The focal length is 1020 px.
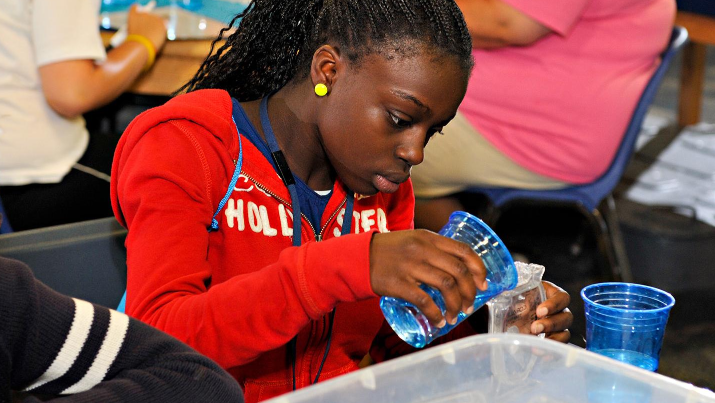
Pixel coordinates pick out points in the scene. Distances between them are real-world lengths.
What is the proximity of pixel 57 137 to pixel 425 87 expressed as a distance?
1353mm

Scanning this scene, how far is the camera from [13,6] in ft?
7.27

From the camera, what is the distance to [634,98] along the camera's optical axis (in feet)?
8.60

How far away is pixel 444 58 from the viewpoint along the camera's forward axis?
130 centimetres

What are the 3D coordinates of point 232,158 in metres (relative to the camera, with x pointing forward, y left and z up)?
(1.37, 0.17, 0.06)

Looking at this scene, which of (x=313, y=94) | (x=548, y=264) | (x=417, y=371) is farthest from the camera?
(x=548, y=264)

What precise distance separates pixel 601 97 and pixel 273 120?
4.58 ft

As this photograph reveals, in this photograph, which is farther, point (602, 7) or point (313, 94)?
point (602, 7)

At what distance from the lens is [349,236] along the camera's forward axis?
108 centimetres

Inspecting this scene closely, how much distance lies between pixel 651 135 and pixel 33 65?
322 cm

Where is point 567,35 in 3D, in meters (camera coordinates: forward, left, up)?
(2.62, -0.54, 0.42)

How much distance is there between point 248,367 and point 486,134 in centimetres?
140

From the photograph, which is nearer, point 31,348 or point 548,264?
point 31,348

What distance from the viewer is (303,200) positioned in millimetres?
1441

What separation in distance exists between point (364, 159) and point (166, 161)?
0.84 ft

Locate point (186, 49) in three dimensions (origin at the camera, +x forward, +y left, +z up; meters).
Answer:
(2.57, 0.43, 0.39)

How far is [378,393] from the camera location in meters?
0.93

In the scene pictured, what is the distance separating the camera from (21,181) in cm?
232

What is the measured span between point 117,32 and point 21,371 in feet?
5.26

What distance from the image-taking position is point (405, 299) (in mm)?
1015

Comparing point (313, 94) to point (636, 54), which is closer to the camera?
point (313, 94)

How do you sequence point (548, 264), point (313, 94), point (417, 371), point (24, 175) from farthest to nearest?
point (548, 264), point (24, 175), point (313, 94), point (417, 371)

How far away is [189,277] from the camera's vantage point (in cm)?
126
